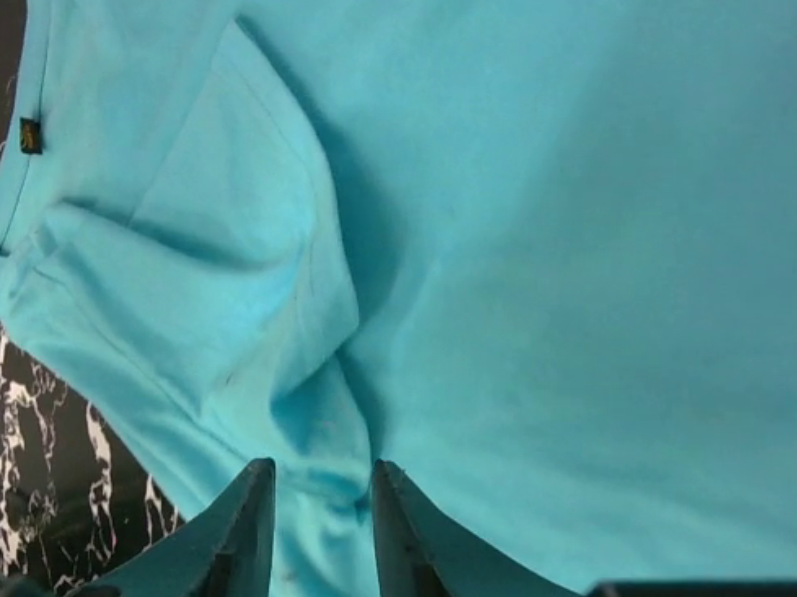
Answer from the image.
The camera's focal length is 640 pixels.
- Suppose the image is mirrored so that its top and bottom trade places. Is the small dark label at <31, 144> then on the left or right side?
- left
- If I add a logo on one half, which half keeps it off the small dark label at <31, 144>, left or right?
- right
